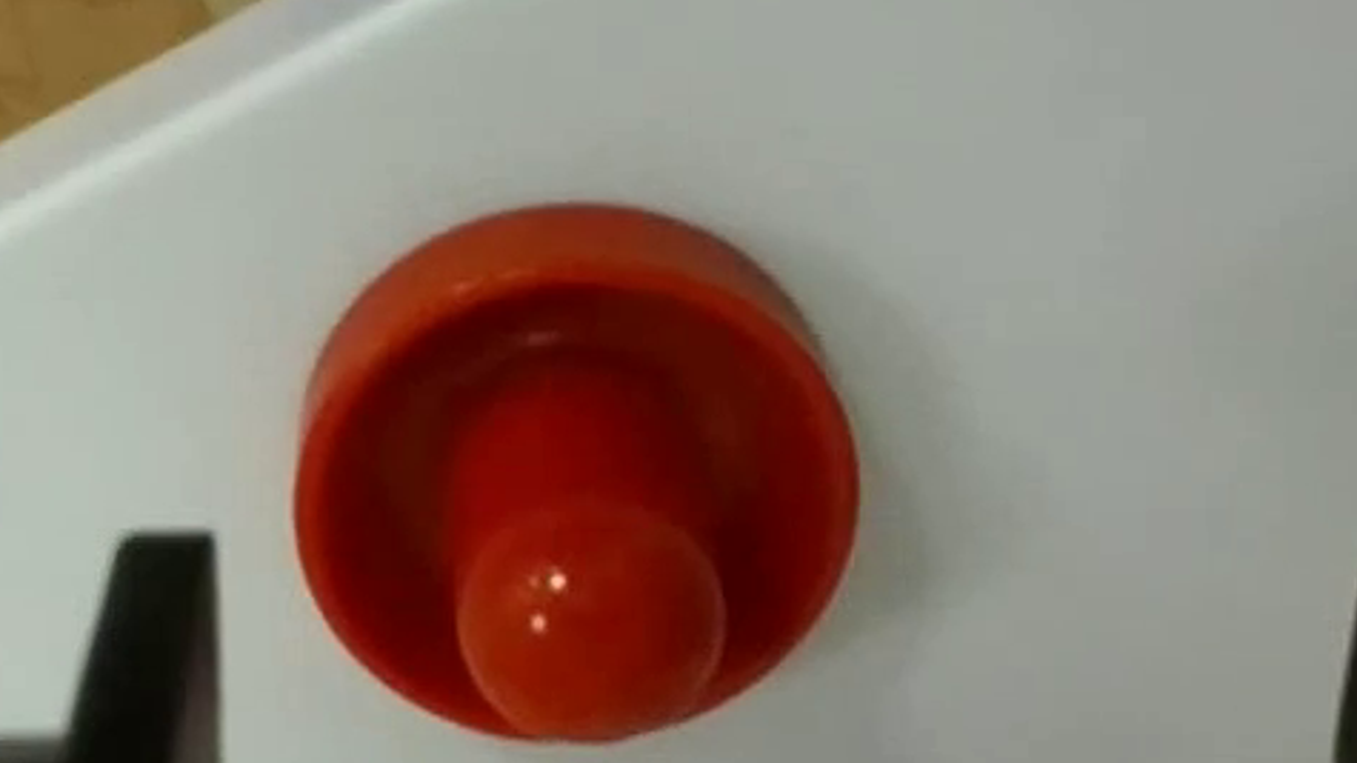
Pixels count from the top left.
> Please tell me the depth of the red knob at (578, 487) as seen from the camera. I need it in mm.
264 mm, roughly.
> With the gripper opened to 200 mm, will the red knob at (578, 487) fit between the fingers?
yes
